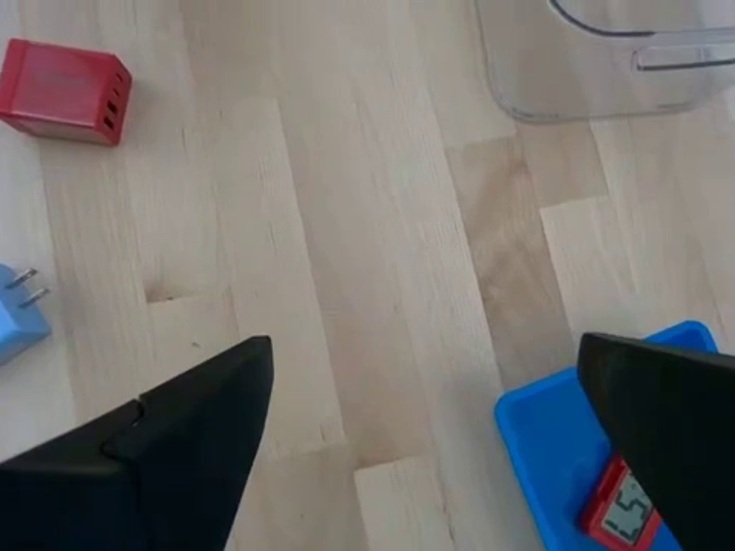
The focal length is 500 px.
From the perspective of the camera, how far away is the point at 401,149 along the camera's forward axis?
11.83 inches

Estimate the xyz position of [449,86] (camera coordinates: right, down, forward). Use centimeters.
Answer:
(5.1, -11.7, 30.6)

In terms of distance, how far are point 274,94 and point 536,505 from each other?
0.269 m

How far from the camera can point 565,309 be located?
11.43 inches

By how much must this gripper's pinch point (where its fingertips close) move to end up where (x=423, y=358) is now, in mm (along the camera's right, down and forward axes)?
(17, 29, 176)

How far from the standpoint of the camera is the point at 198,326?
28.3 cm

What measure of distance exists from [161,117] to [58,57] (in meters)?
0.057

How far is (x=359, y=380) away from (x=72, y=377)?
0.157 meters

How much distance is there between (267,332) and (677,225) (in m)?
0.257

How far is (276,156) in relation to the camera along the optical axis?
0.976ft

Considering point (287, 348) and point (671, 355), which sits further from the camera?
point (287, 348)

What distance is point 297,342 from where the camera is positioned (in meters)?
0.284

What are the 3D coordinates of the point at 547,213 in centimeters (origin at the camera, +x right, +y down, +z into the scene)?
(10.9, -3.8, 29.8)

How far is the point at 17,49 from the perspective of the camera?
10.81 inches

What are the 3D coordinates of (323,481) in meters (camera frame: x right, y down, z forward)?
(-0.024, 0.113, 0.274)

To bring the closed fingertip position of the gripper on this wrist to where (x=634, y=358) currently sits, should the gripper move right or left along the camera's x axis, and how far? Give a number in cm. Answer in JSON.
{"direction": "right", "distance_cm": 3.3}

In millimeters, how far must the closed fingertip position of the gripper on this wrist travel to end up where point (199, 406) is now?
52

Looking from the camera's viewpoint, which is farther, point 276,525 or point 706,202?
point 706,202

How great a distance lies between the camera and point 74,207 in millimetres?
290

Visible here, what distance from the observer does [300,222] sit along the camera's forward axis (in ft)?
0.960

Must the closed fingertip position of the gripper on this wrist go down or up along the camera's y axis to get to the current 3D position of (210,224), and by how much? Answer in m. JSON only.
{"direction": "up", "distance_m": 0.048}

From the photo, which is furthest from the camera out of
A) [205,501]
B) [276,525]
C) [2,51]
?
[2,51]

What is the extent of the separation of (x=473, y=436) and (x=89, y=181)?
0.870ft

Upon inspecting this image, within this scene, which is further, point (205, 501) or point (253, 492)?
point (253, 492)

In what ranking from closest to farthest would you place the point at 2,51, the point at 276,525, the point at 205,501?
the point at 205,501 < the point at 276,525 < the point at 2,51

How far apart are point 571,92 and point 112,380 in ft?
1.056

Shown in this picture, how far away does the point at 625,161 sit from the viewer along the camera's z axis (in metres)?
0.304
